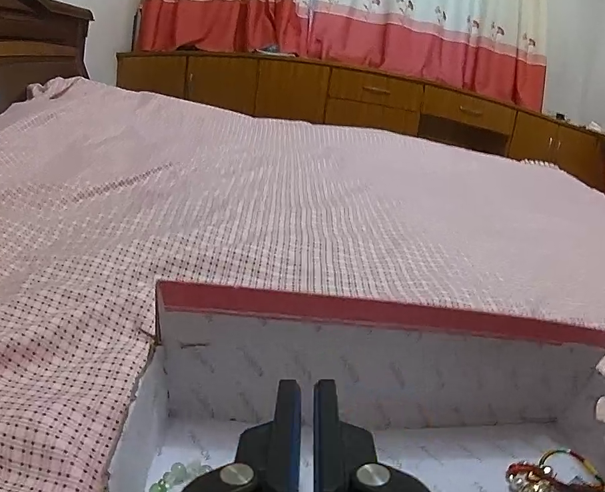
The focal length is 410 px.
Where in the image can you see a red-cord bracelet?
[545, 469]

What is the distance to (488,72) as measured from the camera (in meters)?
2.268

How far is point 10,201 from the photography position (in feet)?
1.415

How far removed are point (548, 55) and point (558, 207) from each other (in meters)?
2.220

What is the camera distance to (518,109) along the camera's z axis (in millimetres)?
2090

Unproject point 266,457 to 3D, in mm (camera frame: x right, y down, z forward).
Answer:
(-9, 49, 86)

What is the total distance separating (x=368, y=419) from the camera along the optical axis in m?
0.221

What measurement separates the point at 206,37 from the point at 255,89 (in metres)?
0.455

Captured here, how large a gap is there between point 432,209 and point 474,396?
0.420 m

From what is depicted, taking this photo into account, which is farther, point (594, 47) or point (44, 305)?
point (594, 47)

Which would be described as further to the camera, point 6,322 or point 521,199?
point 521,199

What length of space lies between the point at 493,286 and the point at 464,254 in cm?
7.7

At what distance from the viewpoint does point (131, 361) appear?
237mm

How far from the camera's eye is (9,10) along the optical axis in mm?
869

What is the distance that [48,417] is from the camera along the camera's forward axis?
172 mm

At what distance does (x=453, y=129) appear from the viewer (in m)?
2.169

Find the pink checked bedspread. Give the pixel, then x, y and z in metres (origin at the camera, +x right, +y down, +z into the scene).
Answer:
(245, 215), at (-0.066, -0.036, 0.470)

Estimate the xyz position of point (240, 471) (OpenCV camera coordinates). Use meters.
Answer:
(-0.013, 0.047, 0.076)

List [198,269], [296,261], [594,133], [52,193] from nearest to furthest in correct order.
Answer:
1. [198,269]
2. [296,261]
3. [52,193]
4. [594,133]
